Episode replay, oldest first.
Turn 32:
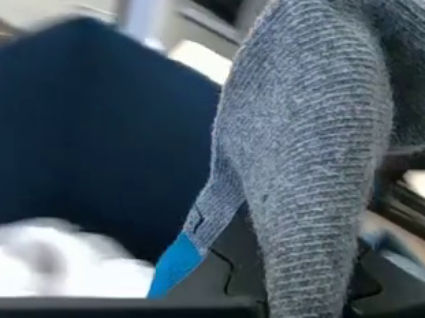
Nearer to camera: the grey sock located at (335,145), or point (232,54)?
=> the grey sock located at (335,145)
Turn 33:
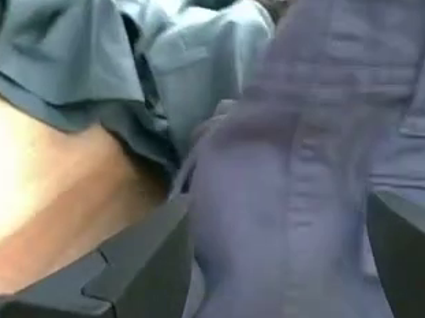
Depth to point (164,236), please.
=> 8.2 cm
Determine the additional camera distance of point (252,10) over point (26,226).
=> 13.6 cm
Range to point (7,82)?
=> 30.1 cm
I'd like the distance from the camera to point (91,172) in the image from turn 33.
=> 34.5 cm
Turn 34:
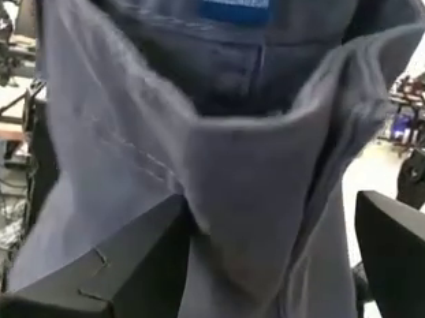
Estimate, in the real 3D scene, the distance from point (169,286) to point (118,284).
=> 1.6 cm
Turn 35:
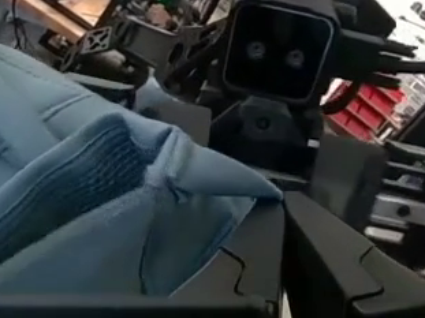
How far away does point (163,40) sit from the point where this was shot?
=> 44.4 cm
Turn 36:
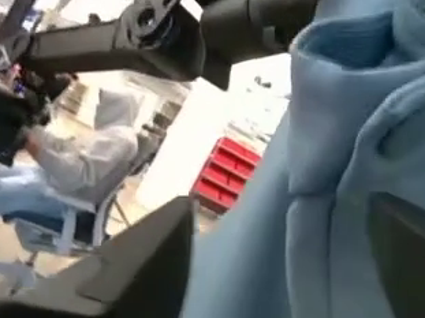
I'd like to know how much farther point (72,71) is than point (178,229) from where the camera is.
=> 37.9 cm
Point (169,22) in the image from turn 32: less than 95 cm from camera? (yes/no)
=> no
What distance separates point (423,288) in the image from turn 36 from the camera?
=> 7.9 cm
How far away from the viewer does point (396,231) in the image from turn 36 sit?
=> 8.7 cm
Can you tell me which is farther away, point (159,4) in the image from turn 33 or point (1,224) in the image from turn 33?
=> point (159,4) in the image from turn 33
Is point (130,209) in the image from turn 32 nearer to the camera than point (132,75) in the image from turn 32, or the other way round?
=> point (132,75) in the image from turn 32
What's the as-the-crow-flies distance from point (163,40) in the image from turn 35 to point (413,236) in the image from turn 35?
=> 32.0 cm
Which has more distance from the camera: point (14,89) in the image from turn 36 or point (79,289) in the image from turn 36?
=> point (14,89) in the image from turn 36
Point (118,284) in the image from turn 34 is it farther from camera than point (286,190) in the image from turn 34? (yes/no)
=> no
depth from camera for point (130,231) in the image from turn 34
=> 8.4 cm
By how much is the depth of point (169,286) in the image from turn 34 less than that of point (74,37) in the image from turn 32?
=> 28.1 cm
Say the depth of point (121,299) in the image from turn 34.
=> 6.3 cm
